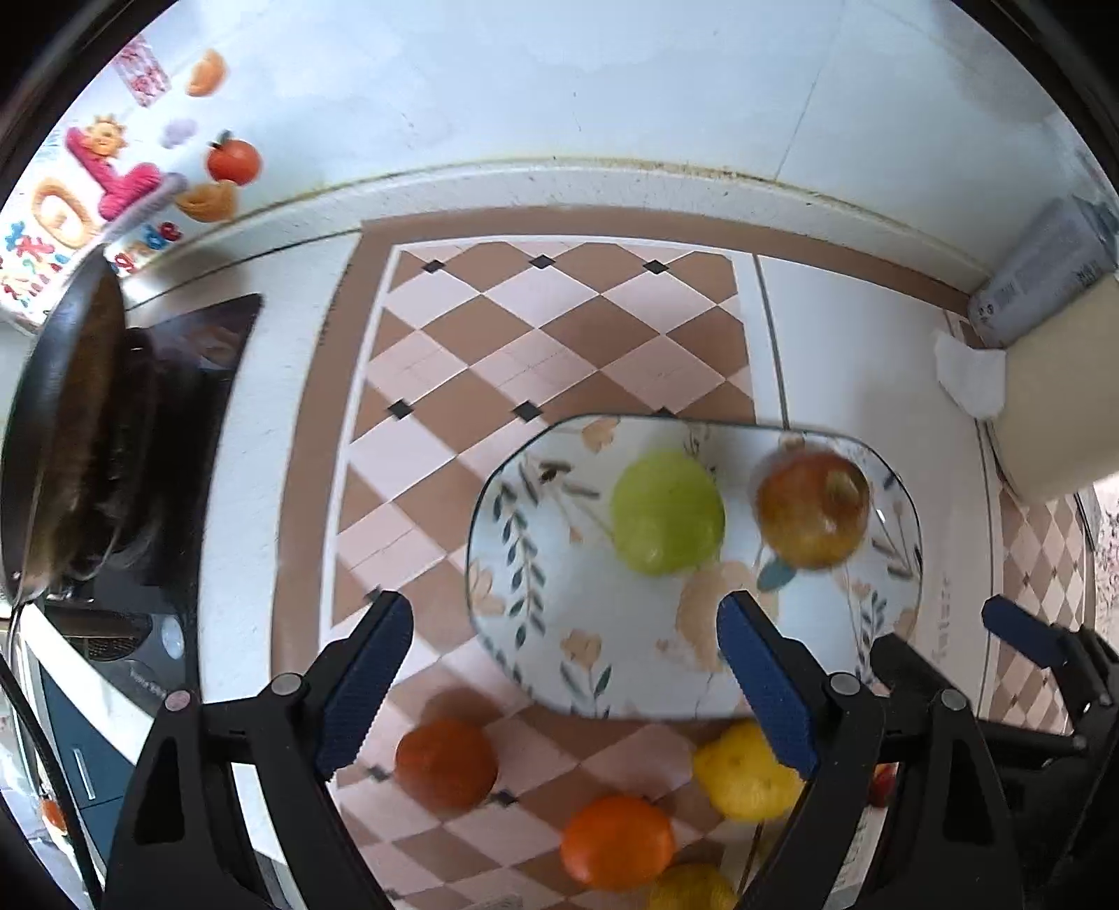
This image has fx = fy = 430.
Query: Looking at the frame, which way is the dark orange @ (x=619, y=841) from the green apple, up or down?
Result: down
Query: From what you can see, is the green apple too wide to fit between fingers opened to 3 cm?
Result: yep
